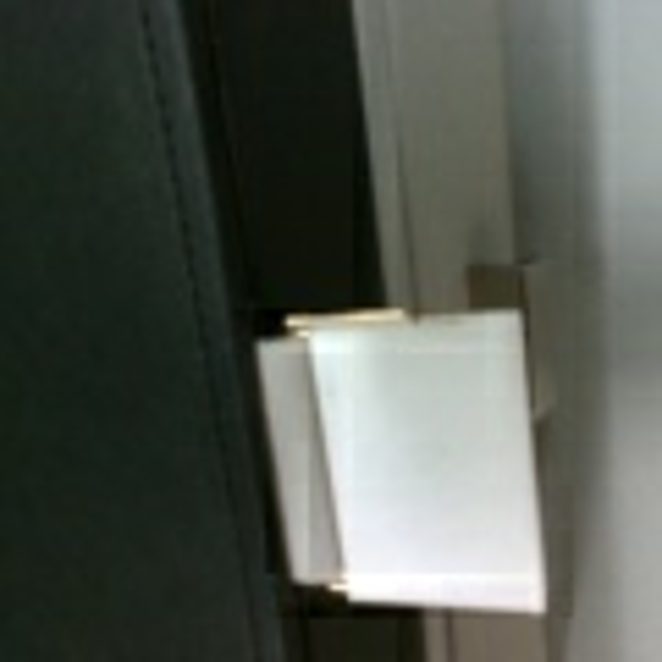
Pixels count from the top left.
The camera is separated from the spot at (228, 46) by 4.8 inches.
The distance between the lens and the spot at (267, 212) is 5.1 inches.
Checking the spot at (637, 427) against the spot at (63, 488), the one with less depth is the spot at (63, 488).
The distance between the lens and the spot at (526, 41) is 8.1 inches.
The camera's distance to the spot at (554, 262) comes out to 8.5 inches.
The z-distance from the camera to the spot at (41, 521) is 6.4 inches.
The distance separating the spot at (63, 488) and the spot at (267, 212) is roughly 2.6 inches.
